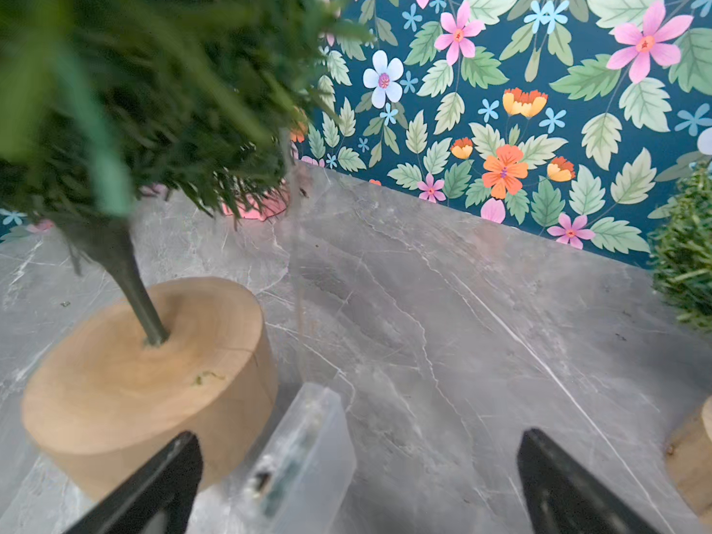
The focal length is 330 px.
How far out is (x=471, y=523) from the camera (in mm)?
226

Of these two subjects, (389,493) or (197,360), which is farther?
(389,493)

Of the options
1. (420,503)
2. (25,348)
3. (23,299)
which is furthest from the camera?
(23,299)

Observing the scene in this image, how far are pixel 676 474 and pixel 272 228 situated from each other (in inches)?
20.29

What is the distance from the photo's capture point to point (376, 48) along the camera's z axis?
22.54 inches

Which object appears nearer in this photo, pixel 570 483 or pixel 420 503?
pixel 570 483

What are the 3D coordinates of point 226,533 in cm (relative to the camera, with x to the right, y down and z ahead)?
(-8.6, 16.5, 21.7)

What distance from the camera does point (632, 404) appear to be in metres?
0.298

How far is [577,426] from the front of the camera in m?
0.282

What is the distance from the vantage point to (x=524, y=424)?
0.281 metres

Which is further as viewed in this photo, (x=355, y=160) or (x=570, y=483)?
(x=355, y=160)

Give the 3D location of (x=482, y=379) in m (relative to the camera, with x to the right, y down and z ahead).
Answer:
(0.121, 0.100, 0.316)

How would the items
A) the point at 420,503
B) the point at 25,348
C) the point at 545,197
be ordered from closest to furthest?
the point at 420,503, the point at 25,348, the point at 545,197

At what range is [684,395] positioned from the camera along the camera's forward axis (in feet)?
1.005

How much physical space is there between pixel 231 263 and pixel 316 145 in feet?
1.318

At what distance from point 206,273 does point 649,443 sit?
19.23 inches

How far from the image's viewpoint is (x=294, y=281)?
42.6 cm

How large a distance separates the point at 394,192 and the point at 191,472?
61.0cm

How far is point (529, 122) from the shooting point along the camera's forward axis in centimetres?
47.9

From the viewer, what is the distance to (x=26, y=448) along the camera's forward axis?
0.257 m

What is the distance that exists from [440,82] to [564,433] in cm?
48.6

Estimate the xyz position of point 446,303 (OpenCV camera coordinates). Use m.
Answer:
(0.111, 0.041, 0.399)

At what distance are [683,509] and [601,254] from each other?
344 mm
